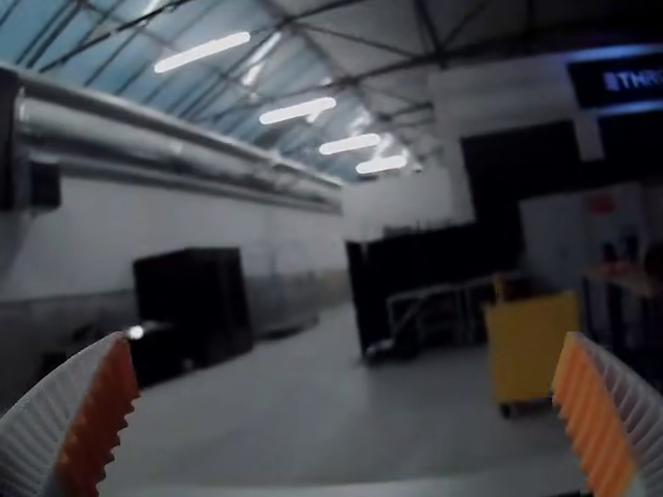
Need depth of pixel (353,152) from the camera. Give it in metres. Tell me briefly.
Somewhere near 5.18 m.

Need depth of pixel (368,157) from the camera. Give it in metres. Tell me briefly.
Somewhere near 5.14 m.

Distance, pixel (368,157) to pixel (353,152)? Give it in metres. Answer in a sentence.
The distance is about 0.15 m.

